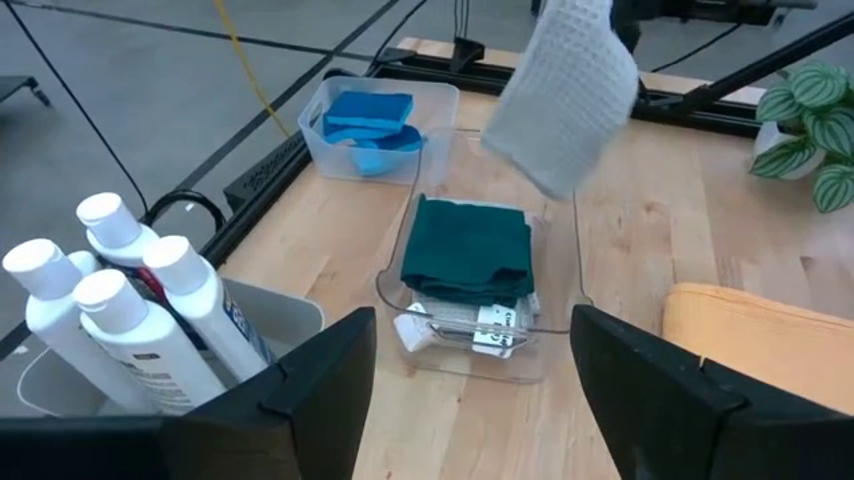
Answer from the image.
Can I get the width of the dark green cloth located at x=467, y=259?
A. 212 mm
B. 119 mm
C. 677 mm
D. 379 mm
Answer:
B. 119 mm
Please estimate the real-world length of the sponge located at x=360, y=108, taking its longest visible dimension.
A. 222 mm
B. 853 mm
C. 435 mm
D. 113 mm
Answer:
D. 113 mm
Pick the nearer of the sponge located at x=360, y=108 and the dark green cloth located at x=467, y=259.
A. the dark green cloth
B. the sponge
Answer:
A. the dark green cloth
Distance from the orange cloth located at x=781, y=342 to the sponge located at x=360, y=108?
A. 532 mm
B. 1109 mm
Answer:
A. 532 mm
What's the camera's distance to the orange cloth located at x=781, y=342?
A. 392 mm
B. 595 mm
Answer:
A. 392 mm
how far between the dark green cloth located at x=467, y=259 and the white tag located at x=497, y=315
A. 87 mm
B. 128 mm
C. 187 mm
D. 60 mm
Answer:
D. 60 mm
